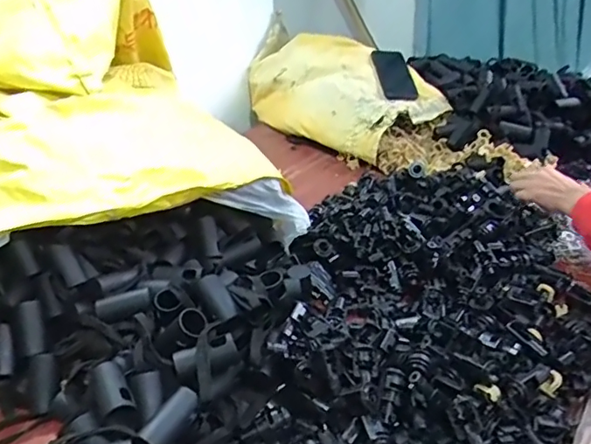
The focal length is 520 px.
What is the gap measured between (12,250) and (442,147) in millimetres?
811

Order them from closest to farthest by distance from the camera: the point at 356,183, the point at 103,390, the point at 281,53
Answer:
the point at 103,390
the point at 356,183
the point at 281,53

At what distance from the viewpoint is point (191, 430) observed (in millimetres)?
484

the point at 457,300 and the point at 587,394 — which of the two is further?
the point at 457,300

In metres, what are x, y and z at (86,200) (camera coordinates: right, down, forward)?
(-0.247, -0.025, 0.610)

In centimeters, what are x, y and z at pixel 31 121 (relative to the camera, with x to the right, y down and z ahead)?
(-34.3, -13.1, 67.2)

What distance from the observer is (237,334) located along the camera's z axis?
0.57 metres

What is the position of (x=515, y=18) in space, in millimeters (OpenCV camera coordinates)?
(655, -606, 1541)

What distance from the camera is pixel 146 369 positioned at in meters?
0.51

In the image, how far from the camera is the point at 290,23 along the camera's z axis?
2.40 m

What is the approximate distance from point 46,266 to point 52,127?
0.611ft

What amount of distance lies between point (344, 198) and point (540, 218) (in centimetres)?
32.3

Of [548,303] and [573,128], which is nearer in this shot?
[548,303]

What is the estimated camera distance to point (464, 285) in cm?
68.4

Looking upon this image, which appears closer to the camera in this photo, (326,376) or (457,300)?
(326,376)

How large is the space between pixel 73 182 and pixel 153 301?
0.17 m

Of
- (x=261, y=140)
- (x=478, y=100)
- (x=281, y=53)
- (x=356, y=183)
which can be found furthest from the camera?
(x=281, y=53)

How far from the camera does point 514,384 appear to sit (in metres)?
0.52

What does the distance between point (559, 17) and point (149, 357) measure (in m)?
1.54

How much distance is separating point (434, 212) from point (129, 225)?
0.45 m

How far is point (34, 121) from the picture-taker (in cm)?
67.2

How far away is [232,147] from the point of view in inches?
31.42

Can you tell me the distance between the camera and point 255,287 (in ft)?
1.98
